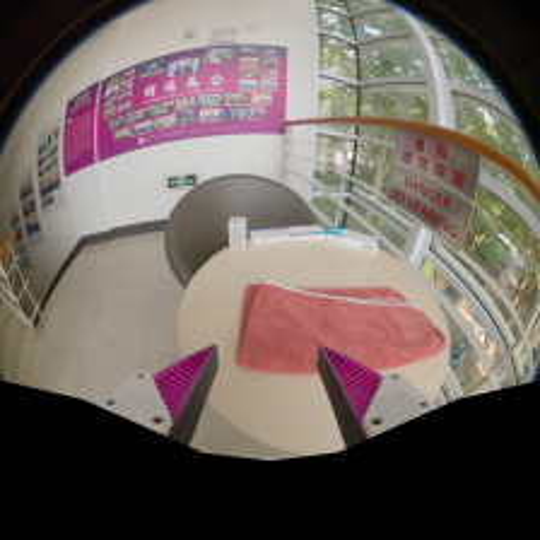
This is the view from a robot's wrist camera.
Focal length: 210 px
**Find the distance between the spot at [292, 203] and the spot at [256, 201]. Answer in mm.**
~207 millimeters

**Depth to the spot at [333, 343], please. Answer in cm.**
~29.4 centimeters

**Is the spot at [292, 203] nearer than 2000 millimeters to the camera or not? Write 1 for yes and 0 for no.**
1

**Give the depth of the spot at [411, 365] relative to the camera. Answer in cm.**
~27.0 centimeters

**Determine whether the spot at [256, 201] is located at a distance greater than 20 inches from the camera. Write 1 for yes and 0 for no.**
1

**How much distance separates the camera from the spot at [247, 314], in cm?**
~35.8 centimeters

